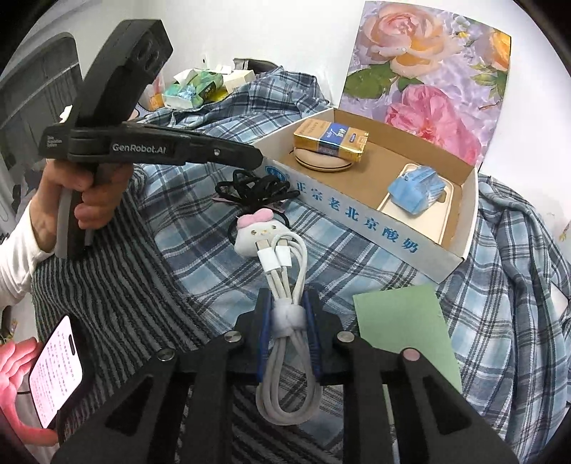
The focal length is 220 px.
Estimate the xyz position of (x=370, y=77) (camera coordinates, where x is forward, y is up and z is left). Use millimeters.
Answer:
(304, 302, -160)

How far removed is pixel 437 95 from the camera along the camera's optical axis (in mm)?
229

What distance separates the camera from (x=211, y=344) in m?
0.071

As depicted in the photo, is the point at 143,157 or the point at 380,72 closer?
the point at 143,157

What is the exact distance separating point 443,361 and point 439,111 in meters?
0.346

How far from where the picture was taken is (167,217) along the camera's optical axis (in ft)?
0.685

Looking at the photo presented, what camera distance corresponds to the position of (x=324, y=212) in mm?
205

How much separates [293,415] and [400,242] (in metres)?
0.144

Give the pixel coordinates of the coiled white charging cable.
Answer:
[286, 286]

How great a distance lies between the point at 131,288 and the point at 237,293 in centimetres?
8.8

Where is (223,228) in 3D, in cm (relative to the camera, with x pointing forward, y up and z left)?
(20.4, 1.0, 5.8)

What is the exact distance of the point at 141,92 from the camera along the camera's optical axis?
0.411 ft

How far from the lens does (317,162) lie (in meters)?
0.247

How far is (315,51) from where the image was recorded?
410 mm

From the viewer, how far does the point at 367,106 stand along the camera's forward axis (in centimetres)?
33.7

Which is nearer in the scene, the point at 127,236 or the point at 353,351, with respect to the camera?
the point at 353,351

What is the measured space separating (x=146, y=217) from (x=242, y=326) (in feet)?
0.664

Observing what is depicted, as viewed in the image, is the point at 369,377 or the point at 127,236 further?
the point at 127,236

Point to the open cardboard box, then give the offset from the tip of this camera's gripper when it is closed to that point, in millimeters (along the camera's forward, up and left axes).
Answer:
[357,210], offset (42, 59, -58)
